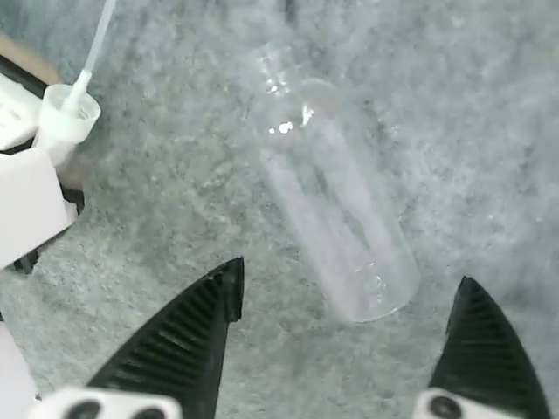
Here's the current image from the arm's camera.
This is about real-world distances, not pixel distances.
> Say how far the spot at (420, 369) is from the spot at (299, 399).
~0.079 m
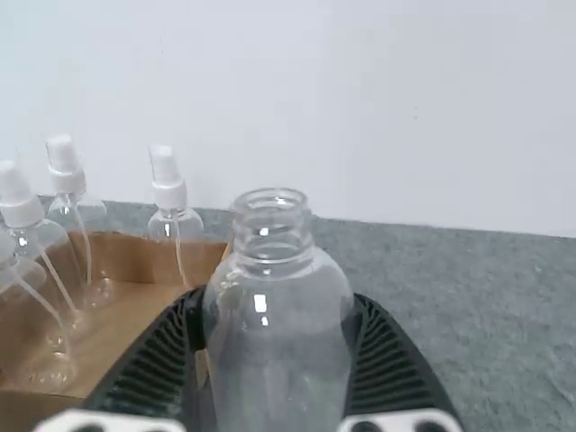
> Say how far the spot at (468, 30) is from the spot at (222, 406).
~0.385 m
